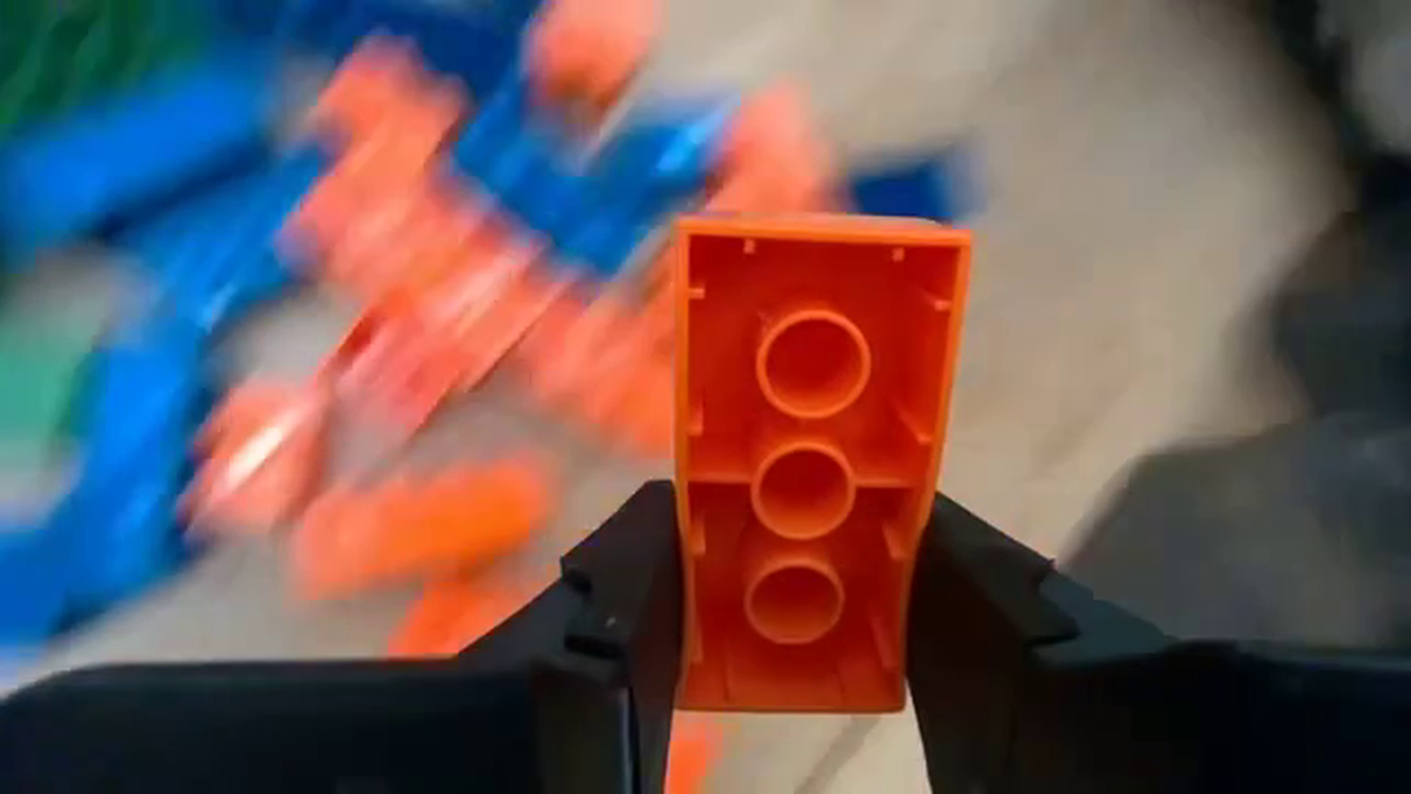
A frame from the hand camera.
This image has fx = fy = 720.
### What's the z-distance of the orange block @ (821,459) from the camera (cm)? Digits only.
9.3

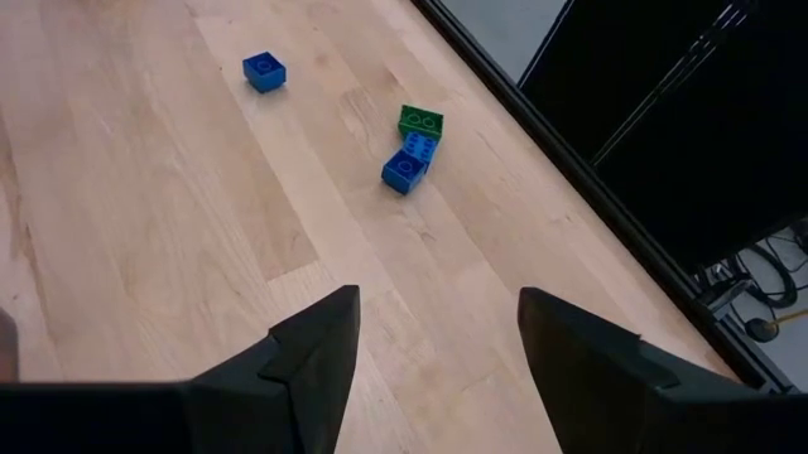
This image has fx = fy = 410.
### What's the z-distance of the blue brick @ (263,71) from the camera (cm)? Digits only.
42.4

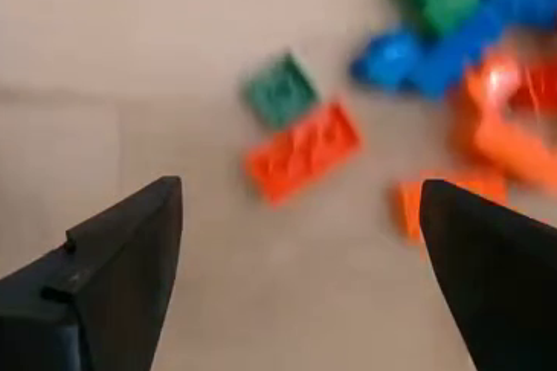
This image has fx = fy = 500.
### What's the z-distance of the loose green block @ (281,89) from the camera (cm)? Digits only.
28.1

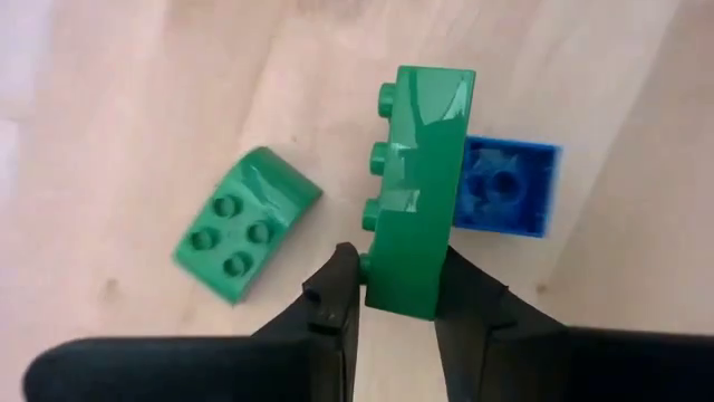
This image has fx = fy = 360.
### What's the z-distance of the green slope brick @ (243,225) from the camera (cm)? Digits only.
13.3

